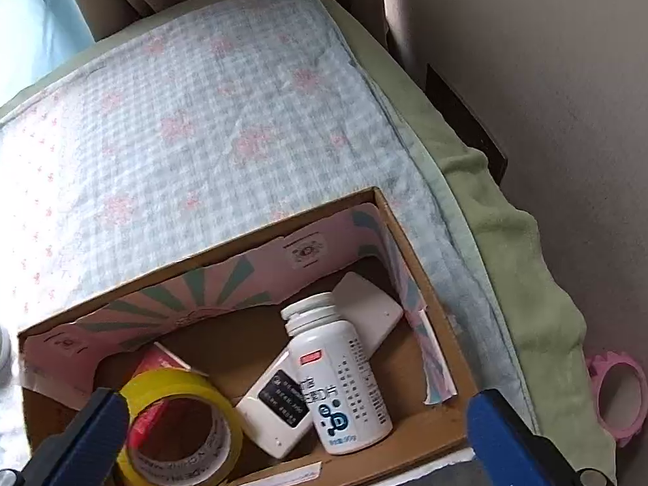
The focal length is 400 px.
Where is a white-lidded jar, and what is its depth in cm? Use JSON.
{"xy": [339, 388], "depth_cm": 23.6}
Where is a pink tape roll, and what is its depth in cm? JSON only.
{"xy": [600, 364], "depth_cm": 33.2}
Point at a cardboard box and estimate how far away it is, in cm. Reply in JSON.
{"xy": [74, 353], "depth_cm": 30.2}
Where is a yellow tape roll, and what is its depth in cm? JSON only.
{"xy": [176, 479], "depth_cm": 25.8}
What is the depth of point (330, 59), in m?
0.418
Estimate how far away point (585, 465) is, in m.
0.236
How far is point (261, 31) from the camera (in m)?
0.463
